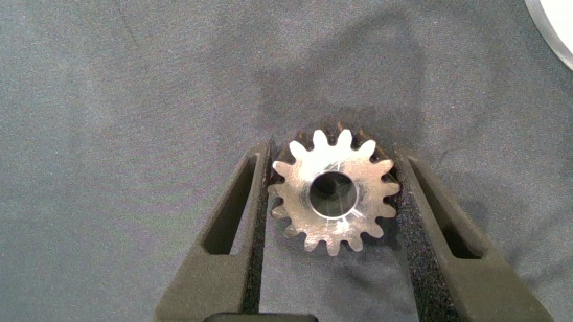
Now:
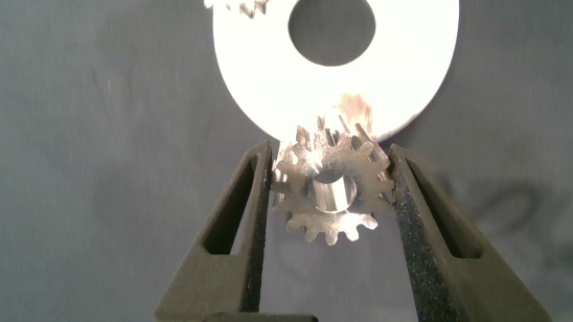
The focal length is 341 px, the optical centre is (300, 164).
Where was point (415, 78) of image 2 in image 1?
out of view
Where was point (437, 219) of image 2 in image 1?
on the gripper
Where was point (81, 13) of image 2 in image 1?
out of view
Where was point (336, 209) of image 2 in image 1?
moved
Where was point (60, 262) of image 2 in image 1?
[66, 192]
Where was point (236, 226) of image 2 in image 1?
on the gripper
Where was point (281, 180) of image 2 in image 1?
moved
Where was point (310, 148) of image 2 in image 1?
moved
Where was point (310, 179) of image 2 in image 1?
moved
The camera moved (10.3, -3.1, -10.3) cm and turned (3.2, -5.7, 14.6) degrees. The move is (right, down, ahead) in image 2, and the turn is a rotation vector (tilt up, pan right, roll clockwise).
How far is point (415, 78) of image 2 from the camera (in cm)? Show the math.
In image 1: out of view, so can't triangulate
Depth by eye ≈ 19.4 cm
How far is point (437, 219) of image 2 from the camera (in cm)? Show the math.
In image 1: it moves with the camera, so can't triangulate
Depth by eye ≈ 9.5 cm
